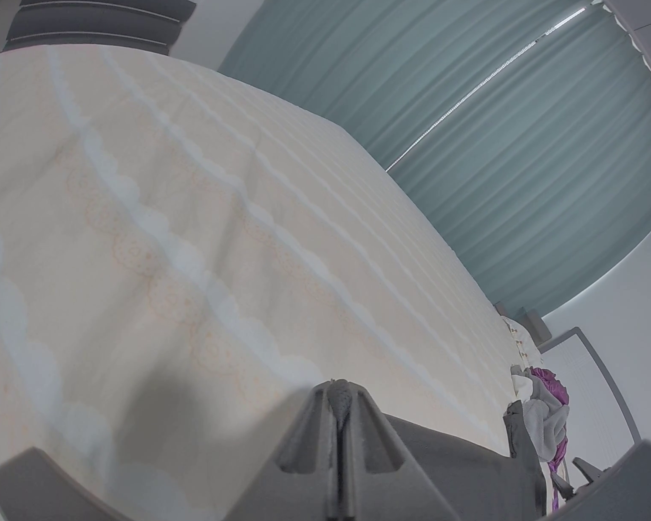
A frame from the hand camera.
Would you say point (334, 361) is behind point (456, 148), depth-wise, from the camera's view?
No.
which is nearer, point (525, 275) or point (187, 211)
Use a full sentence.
Comparing point (525, 275) with point (187, 211), the nearer to the camera is point (187, 211).
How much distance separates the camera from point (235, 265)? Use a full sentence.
Seen from the camera, point (235, 265) lies at a depth of 12.0 cm.
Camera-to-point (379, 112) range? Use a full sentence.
Looking through the camera, point (379, 112) is about 126.9 cm away.
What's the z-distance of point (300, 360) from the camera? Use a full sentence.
The camera depth at point (300, 360) is 11.0 cm.
